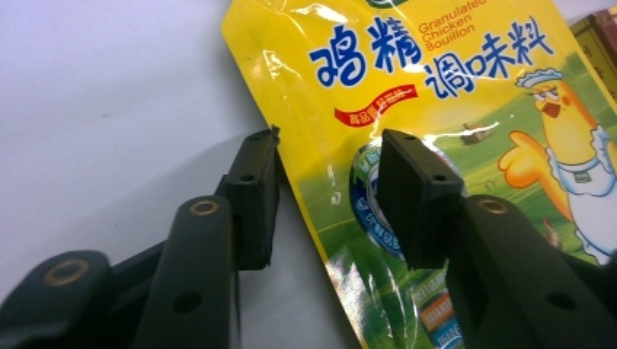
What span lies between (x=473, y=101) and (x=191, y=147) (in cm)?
10.8

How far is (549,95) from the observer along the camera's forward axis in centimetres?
13.0

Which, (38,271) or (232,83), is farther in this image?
(232,83)

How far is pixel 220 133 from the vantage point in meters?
0.106

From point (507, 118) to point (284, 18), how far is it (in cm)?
9.2

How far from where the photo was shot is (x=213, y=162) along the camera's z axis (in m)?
0.103

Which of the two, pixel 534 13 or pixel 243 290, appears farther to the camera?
pixel 534 13

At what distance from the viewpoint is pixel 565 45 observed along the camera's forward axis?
0.139 metres

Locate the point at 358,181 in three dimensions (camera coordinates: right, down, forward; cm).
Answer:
(1.5, 0.2, 9.6)

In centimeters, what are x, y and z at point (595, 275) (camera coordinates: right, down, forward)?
(5.6, 2.0, 6.1)

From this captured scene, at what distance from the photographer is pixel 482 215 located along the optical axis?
0.068m

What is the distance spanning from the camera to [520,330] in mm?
47

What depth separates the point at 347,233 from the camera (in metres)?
0.094

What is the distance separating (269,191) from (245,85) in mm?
49

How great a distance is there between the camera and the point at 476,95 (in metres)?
0.126

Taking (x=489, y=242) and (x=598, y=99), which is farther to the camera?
(x=598, y=99)

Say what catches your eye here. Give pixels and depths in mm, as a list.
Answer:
- pouch [466,109]: 121 mm
